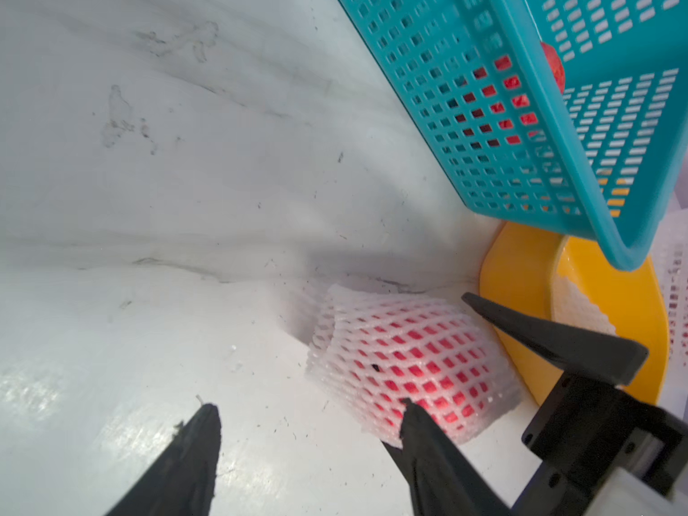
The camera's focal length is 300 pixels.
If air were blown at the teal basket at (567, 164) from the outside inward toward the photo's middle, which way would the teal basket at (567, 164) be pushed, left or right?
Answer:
left
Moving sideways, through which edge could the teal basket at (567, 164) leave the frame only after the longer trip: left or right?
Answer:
left
